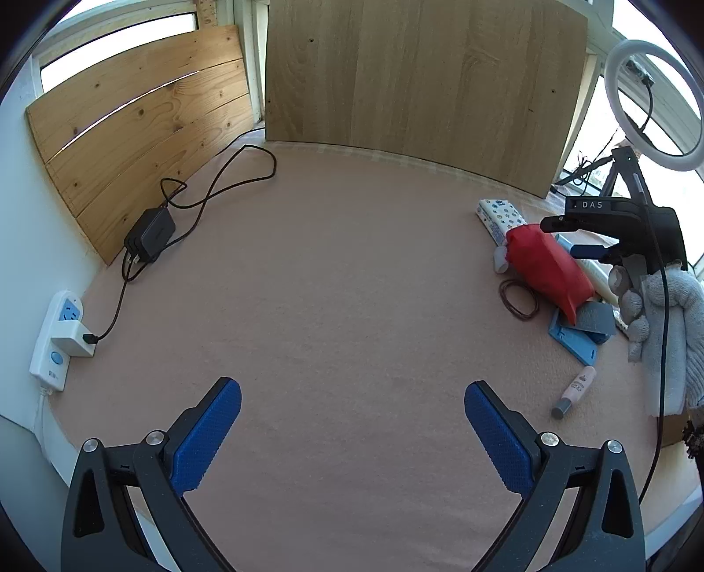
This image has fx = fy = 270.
How much distance separates the camera from the spot at pixel [268, 288]? No need to be exact. Use a full sentence.
From the viewpoint of this photo, the spot at pixel [268, 288] is 25 centimetres away.
What depth does the camera see the spot at pixel [180, 247] at? No need to be exact. Use a full sentence.
The distance between the lens and the spot at pixel [180, 247] is 28 centimetres.
Which one is less deep in the scene, the spot at pixel [386, 446] or the spot at pixel [281, 274]? Use a full sentence.
Looking at the spot at pixel [386, 446] and the spot at pixel [281, 274], the camera sits closer to the spot at pixel [386, 446].
How far does the camera sit from the spot at pixel [504, 246]? No need to be exact. Use a full sentence.
The distance between the lens and the spot at pixel [504, 246] is 27 centimetres.
Compare the spot at pixel [361, 101] with the spot at pixel [421, 386]: which one is closer to the camera? Use a full sentence.
Of the spot at pixel [361, 101] and the spot at pixel [421, 386], the one in front from the camera's view is the spot at pixel [421, 386].
